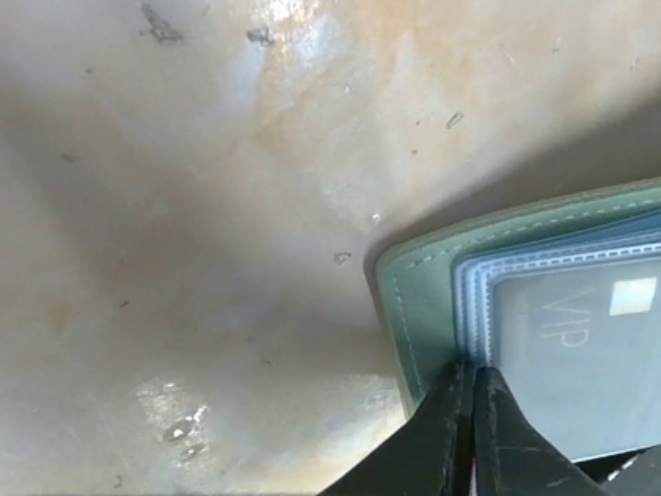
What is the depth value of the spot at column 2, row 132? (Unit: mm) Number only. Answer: 81
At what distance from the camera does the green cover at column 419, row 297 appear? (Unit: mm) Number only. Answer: 123
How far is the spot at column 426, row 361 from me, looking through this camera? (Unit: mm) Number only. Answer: 135
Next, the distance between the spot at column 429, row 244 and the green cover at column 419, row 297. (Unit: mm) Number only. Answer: 12
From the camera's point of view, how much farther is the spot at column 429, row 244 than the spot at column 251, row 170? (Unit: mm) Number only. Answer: 20
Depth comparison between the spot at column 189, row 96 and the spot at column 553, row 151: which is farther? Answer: spot at column 553, row 151
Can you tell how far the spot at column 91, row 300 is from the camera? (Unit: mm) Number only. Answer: 97
